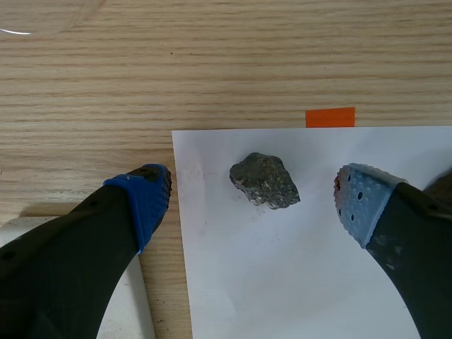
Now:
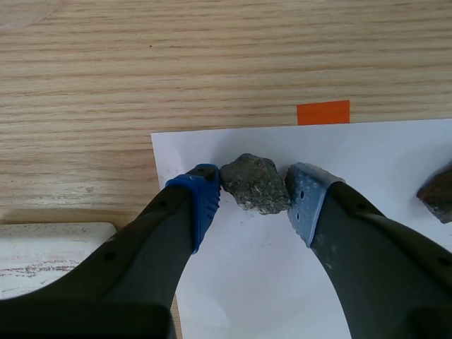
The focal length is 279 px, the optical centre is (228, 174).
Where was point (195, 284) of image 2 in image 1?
[203, 278]
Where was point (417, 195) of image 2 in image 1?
hidden
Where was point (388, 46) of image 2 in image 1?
[392, 59]
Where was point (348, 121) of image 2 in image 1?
[353, 125]
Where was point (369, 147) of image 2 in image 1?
[372, 151]
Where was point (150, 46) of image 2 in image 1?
[171, 53]
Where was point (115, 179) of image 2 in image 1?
hidden
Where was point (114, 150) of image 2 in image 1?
[132, 148]
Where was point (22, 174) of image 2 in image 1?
[45, 169]
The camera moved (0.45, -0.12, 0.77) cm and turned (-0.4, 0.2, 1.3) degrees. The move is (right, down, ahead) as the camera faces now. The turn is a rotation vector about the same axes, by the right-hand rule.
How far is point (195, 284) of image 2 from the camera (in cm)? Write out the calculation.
Match in image 1: (203, 278)
Lens distortion: small
Corrected for the turn = (203, 278) rotated by (0.4, -0.2, -1.3) degrees = (204, 276)
Disparity in x = 204 - 195 = 9 px, too small to triangulate
Depth by eye ≈ 14.2 cm
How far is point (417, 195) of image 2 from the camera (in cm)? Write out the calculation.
Match in image 1: hidden, so can't triangulate
Depth by eye ≈ 11.8 cm
